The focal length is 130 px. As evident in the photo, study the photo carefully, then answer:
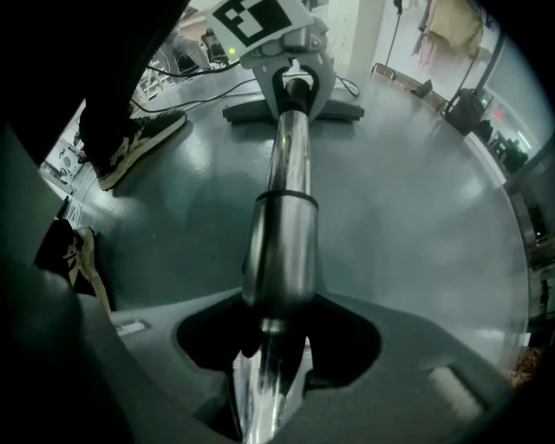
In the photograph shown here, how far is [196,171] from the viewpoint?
0.183 m

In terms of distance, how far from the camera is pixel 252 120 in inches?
8.74

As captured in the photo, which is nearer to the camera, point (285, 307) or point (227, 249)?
point (285, 307)

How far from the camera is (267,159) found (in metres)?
0.180

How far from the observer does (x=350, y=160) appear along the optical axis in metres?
0.174

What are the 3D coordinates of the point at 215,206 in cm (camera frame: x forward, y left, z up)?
(15.4, 8.0, 2.0)

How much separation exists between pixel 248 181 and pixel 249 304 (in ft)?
0.467

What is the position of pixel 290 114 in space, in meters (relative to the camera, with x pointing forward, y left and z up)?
(0.118, -0.012, 0.118)

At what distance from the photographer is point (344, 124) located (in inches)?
8.50

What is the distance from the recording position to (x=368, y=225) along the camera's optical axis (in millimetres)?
135

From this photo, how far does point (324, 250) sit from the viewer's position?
128mm

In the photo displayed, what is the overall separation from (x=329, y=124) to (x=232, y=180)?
0.218 m

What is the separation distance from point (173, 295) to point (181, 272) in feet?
0.097

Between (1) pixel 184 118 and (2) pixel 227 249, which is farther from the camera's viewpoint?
(1) pixel 184 118

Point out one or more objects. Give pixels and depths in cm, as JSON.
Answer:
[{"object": "floor nozzle", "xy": [259, 112], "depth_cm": 19.8}, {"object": "wand", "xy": [282, 217], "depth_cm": 8.2}]

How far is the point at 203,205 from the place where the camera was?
0.516ft

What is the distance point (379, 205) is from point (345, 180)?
55 mm

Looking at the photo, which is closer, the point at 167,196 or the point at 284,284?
the point at 284,284
